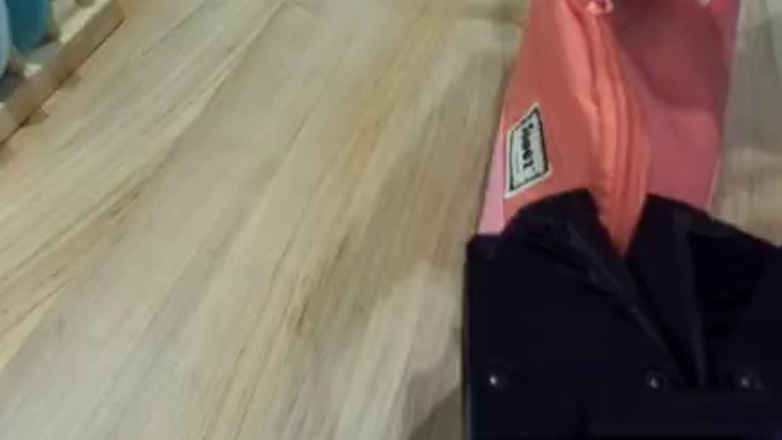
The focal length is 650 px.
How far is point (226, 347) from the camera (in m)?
0.222
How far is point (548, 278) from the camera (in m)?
0.133
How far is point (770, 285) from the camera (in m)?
0.128
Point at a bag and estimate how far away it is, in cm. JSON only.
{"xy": [609, 133], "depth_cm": 19.7}
